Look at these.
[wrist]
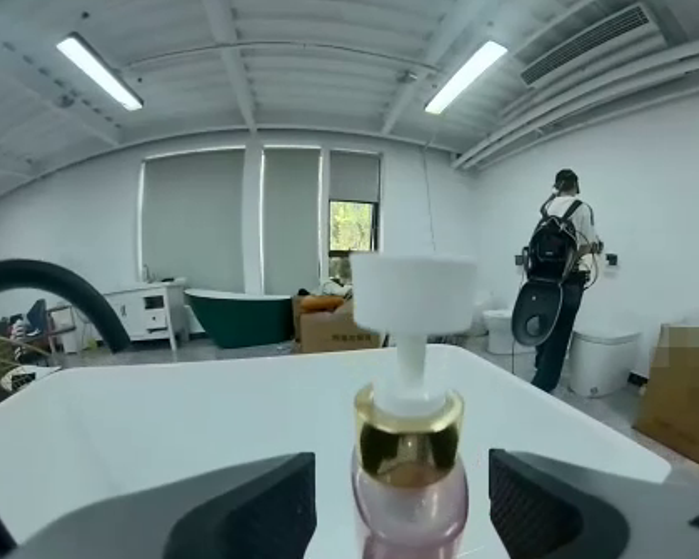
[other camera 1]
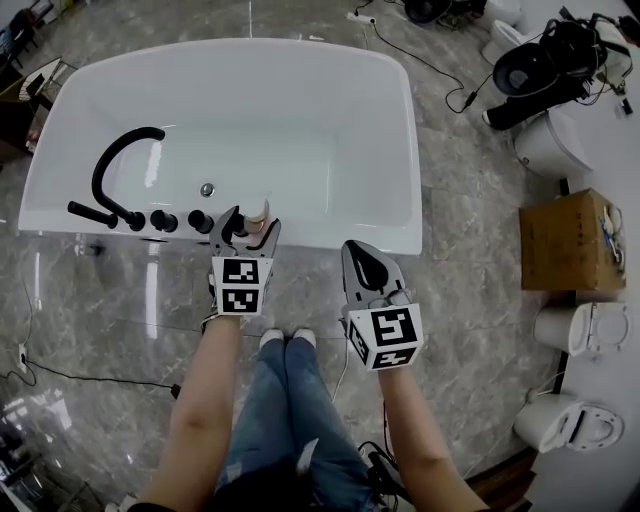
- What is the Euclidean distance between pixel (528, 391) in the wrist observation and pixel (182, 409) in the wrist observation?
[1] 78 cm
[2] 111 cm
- [1]
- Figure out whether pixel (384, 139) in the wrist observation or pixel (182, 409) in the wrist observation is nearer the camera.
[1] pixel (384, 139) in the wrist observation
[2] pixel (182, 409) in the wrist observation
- [2]
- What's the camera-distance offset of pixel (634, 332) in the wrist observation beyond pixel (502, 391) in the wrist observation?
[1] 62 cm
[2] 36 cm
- [1]
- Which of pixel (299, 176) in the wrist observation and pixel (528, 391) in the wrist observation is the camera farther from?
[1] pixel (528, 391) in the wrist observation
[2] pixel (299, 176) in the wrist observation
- [2]
